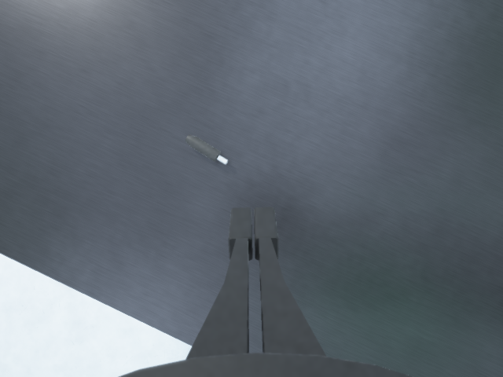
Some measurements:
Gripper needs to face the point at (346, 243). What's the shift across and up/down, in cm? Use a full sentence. Centering the claw on the point at (346, 243) means moving it 9.4 centimeters right and 12.1 centimeters down.
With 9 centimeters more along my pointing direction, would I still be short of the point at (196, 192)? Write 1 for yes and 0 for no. 1
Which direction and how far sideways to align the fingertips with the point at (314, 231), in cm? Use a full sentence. The horizontal offset in the image from the tool tip to the point at (314, 231) is 6.3 centimeters right.
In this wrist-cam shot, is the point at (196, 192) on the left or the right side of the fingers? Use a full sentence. From the hand's current position, the point at (196, 192) is to the left.
